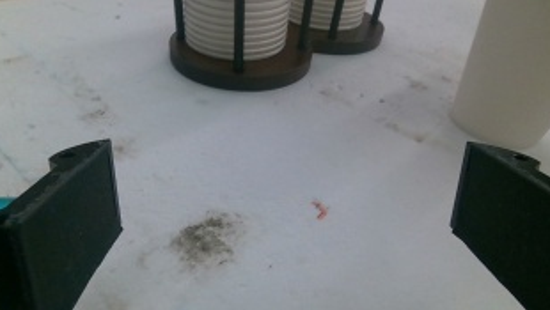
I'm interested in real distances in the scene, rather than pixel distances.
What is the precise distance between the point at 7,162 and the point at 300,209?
0.469ft

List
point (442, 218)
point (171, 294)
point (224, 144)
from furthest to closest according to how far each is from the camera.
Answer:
point (224, 144) → point (442, 218) → point (171, 294)

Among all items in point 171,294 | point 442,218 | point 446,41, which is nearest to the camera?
point 171,294

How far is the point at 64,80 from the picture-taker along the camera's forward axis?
0.798 feet

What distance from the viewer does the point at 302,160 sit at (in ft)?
0.682

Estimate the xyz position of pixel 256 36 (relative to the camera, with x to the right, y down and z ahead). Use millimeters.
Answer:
(-13, -80, 259)

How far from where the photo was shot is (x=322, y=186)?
19.3 cm

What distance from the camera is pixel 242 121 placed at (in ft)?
0.755

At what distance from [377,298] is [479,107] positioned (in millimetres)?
149

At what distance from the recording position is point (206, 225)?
0.164 meters

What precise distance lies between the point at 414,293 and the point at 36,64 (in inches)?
10.58

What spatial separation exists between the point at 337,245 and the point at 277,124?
90mm

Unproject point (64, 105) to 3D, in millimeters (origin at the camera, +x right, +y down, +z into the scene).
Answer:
(-126, -30, 221)

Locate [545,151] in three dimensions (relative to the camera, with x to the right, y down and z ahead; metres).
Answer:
(0.165, -0.002, 0.245)

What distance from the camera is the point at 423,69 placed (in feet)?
1.046

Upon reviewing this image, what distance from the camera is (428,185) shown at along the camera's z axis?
0.670 ft

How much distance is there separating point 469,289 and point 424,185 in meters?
0.061

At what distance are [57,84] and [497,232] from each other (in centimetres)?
25.1

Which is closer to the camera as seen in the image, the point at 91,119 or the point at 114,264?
the point at 114,264

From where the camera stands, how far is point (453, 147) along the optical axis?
0.235 meters

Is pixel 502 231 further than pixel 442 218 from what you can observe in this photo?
No

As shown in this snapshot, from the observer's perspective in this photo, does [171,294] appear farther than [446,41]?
No

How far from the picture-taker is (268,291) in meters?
0.144
